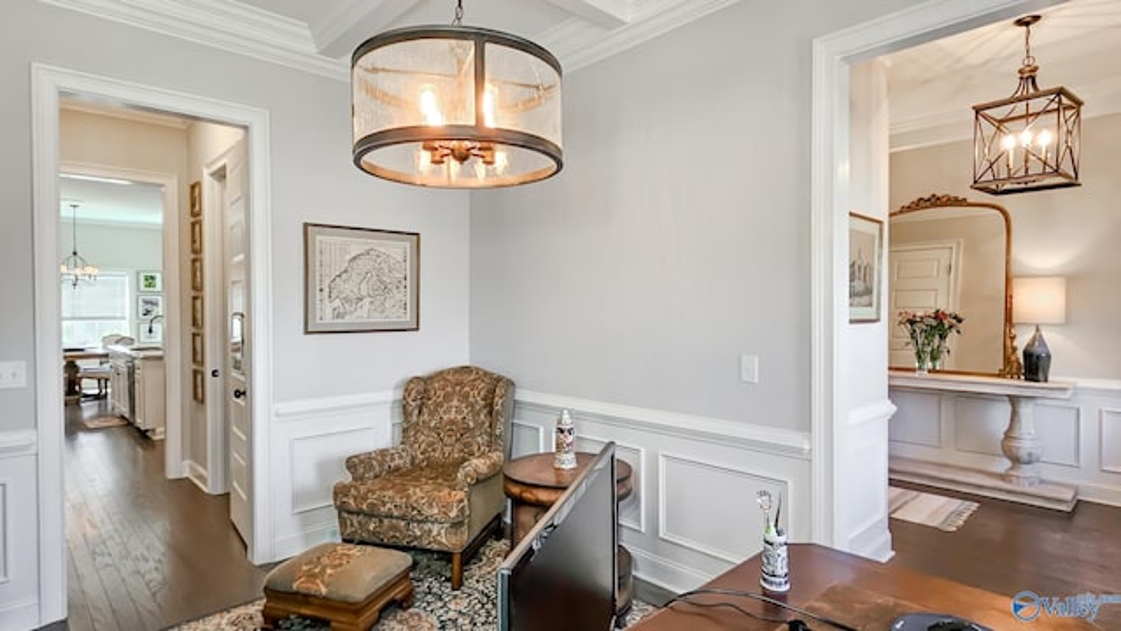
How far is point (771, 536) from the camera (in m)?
1.304
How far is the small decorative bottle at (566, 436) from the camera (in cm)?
286.1
